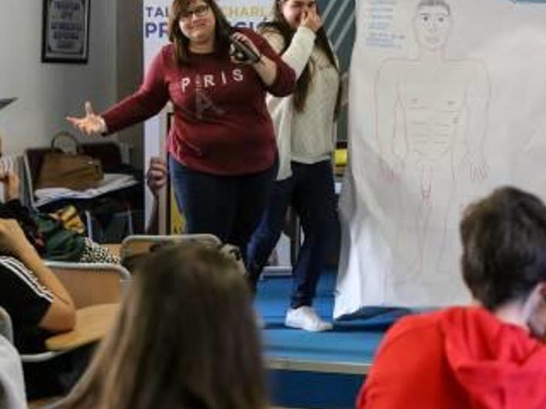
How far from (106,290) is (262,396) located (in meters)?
2.22

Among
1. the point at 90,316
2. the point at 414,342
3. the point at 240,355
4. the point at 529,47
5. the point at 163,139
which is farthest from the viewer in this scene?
the point at 163,139

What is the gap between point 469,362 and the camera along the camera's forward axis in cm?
208

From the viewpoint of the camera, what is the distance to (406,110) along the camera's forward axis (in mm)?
5087

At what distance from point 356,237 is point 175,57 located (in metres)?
1.08

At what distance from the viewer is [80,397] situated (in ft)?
5.83

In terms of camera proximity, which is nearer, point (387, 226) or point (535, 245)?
point (535, 245)

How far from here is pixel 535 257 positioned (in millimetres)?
2228

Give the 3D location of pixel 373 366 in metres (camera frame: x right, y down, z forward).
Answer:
(0.17, 0.28, 2.25)

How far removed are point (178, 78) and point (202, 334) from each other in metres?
3.34

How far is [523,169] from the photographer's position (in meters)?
5.02

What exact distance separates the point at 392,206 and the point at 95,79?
12.5 ft

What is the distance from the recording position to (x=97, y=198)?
24.3 feet

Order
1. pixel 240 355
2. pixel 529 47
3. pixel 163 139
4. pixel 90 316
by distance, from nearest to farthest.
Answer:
pixel 240 355 < pixel 90 316 < pixel 529 47 < pixel 163 139

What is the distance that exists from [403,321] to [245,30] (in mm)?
2830

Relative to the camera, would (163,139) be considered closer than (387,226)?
No

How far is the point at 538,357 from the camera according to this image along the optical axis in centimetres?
213

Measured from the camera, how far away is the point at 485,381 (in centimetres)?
209

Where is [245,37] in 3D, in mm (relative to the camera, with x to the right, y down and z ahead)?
(-101, -612, 4757)

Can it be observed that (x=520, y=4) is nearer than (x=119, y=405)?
No

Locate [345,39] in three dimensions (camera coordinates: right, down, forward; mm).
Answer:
(425, -972, 7640)

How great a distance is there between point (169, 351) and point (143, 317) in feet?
0.19

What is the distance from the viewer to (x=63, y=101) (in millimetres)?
8178
